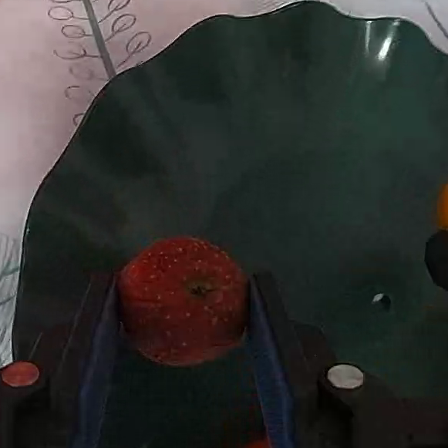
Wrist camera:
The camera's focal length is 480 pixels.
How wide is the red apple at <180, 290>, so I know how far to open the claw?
~3.0 centimeters

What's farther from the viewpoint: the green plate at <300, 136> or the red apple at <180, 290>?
the green plate

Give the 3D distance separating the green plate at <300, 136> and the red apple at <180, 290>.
~9.5 centimeters

